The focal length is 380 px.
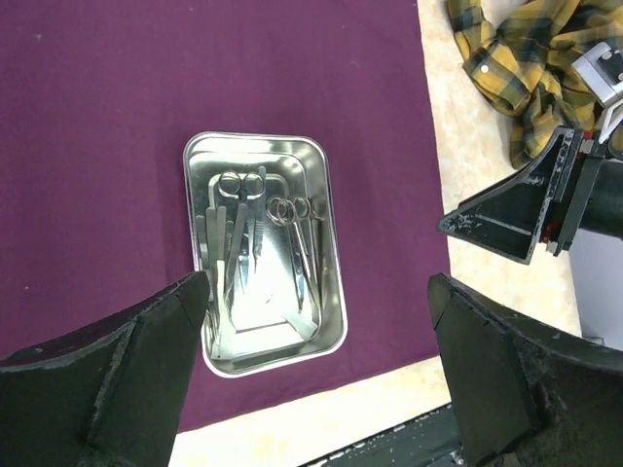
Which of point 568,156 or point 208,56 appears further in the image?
point 208,56

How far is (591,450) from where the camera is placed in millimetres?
64

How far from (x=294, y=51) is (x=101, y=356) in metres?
0.483

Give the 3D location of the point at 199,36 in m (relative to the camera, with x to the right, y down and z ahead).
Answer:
(-0.133, -0.224, 0.426)

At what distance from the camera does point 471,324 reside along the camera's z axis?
4.20 inches

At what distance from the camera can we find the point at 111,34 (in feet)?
1.252

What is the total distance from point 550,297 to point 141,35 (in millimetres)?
760

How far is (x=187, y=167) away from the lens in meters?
0.367

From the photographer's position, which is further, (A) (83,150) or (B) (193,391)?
(B) (193,391)

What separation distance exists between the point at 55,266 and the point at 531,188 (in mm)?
404

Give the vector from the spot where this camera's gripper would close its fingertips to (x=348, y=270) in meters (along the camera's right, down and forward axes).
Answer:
(0.041, 0.028, 0.339)

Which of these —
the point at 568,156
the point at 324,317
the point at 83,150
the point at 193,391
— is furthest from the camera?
the point at 324,317

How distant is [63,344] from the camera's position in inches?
3.14

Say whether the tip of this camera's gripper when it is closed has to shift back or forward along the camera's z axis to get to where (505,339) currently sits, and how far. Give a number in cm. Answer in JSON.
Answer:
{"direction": "back", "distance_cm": 6.2}

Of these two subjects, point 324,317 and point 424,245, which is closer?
point 324,317

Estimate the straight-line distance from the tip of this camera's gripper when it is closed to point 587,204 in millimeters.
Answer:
246

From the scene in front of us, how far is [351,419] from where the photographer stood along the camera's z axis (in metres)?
0.467

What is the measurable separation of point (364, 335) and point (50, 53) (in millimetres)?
454

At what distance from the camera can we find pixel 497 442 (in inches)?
3.62

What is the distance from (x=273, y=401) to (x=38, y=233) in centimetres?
28.5

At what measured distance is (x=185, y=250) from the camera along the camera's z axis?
39.4cm

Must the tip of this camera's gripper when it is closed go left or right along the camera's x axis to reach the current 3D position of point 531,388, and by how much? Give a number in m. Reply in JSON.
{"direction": "right", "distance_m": 0.043}

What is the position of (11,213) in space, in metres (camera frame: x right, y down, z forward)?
(-0.265, -0.018, 0.326)

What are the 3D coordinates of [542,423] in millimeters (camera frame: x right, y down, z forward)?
(44, 37, 73)

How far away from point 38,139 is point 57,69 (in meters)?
0.071

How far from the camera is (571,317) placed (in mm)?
724

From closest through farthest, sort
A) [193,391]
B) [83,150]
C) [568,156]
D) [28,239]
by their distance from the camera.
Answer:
[568,156] → [28,239] → [83,150] → [193,391]
